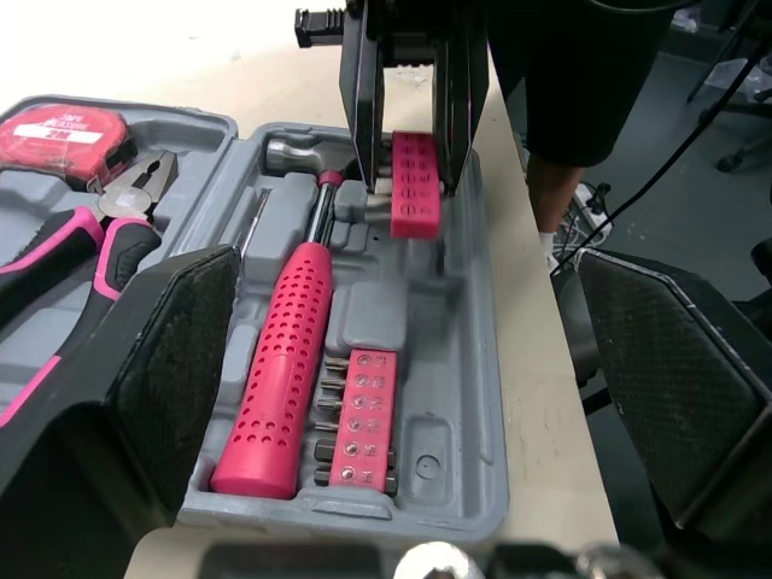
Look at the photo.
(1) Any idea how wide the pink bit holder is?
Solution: 0.017m
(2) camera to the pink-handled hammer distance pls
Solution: 0.157m
